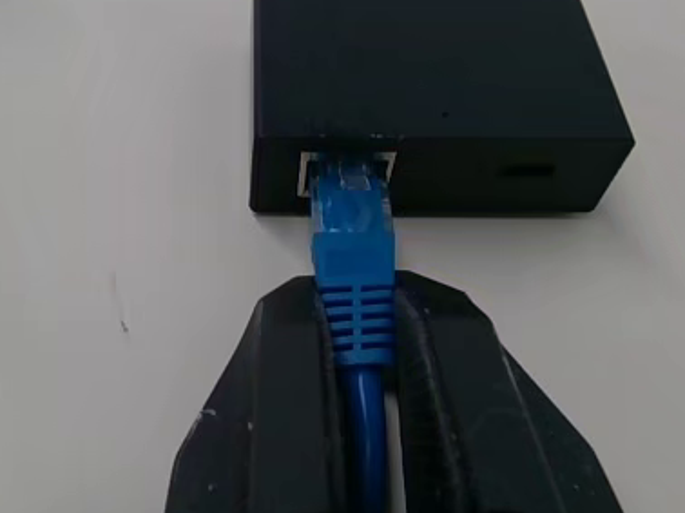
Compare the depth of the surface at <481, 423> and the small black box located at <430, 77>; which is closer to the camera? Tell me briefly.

The surface at <481, 423> sits closer.

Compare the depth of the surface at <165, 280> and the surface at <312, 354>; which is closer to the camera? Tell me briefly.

The surface at <312, 354> sits closer.

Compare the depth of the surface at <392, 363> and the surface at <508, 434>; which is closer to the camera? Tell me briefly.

The surface at <508, 434> sits closer.

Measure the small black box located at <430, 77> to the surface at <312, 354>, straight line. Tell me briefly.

Looks like 5.2 cm.

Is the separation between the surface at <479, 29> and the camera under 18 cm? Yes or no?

Yes.

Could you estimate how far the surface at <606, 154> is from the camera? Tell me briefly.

10.6 cm from the camera.

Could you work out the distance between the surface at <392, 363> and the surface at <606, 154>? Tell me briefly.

Close to 4.6 cm.

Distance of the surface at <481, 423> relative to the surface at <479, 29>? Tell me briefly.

That's roughly 7.0 cm.

